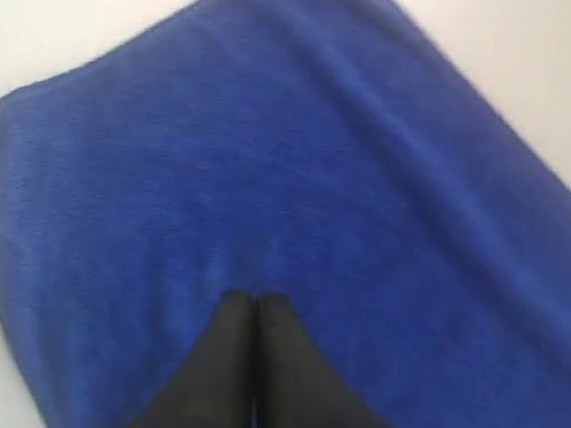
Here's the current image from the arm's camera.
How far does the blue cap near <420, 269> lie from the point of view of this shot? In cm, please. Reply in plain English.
I'd need a view that shows the blue cap, and this one doesn't.
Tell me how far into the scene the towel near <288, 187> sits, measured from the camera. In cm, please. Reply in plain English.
It's about 30.5 centimetres away.
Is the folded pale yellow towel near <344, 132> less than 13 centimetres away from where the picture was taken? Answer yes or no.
I can't spot any folded pale yellow towel.
